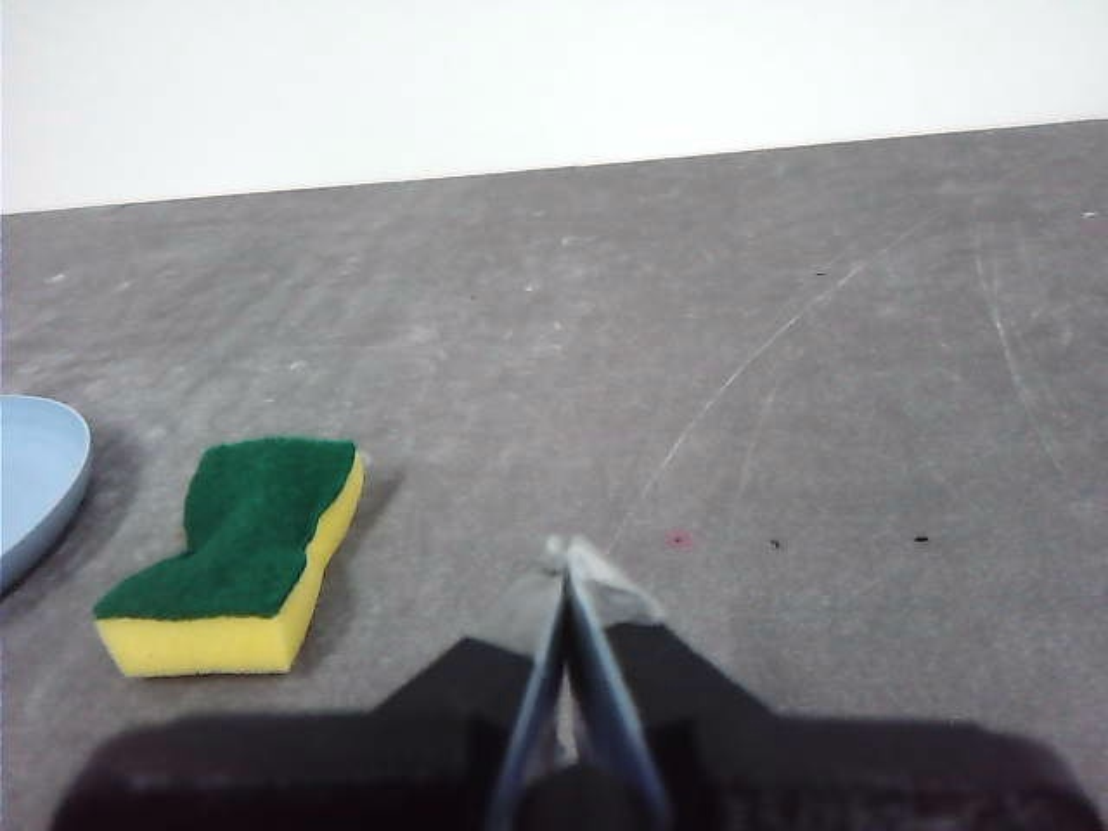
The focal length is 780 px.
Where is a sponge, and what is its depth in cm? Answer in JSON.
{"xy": [225, 606], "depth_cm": 25.7}
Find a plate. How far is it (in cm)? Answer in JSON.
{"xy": [44, 433], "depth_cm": 40.0}
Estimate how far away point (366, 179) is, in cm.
78.3
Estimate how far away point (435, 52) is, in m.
0.712
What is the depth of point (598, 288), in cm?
51.7
